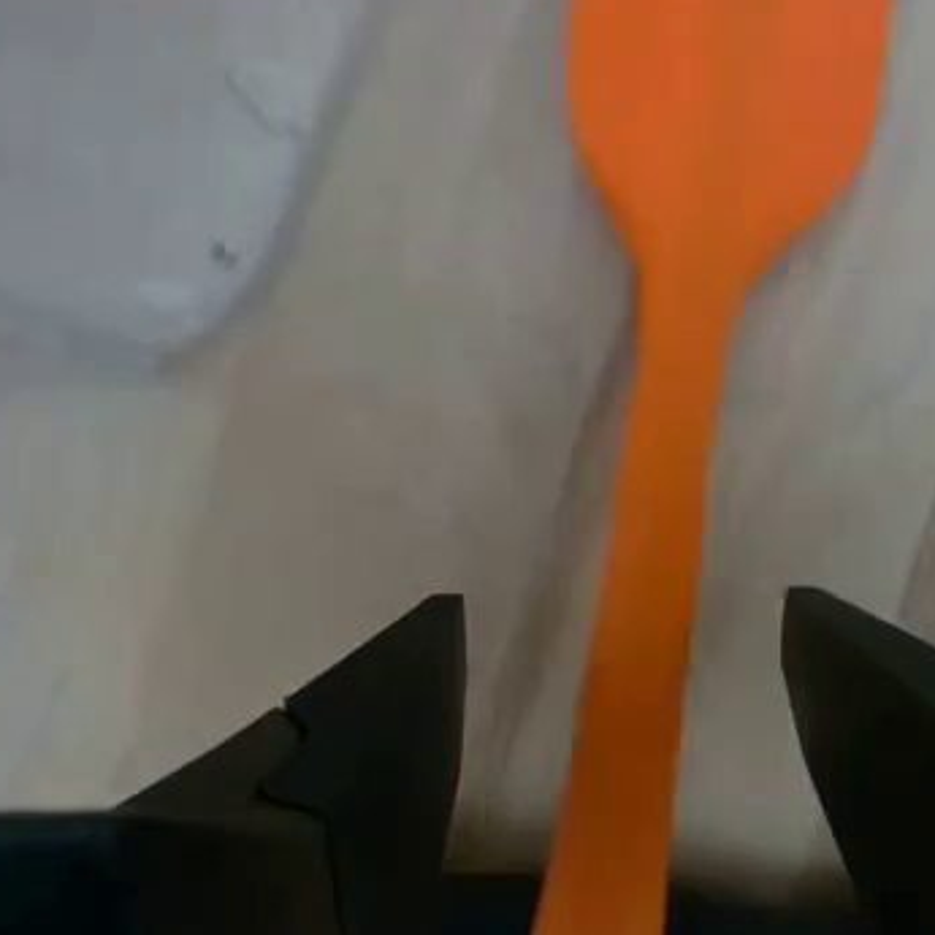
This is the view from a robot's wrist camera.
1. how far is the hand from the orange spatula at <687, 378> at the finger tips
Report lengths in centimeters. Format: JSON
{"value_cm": 3.1}
